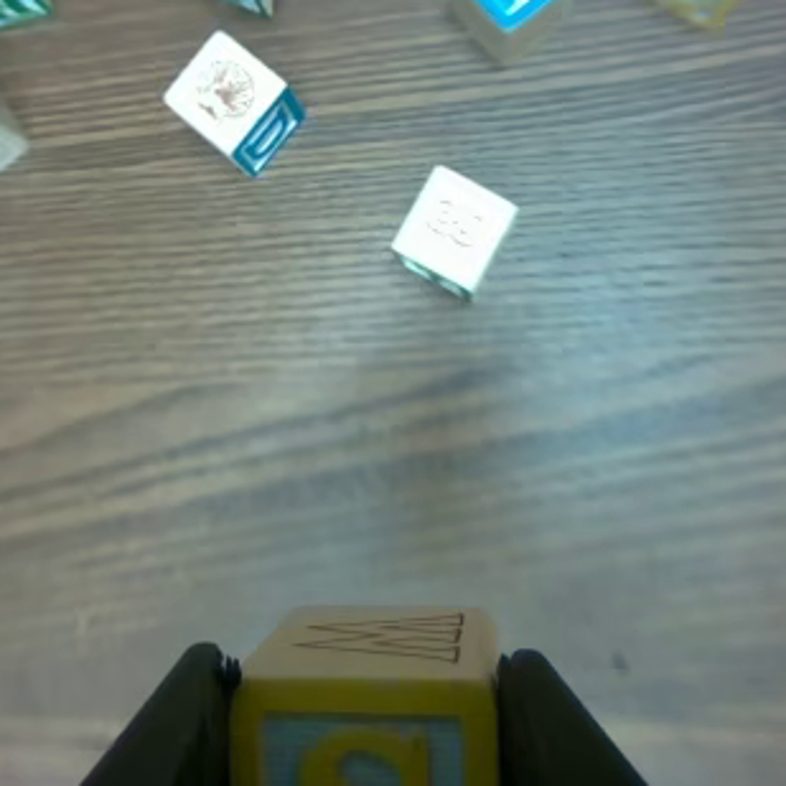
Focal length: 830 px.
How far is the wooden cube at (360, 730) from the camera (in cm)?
8.2
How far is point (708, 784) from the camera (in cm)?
28.0
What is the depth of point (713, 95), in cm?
28.4
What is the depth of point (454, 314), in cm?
29.2
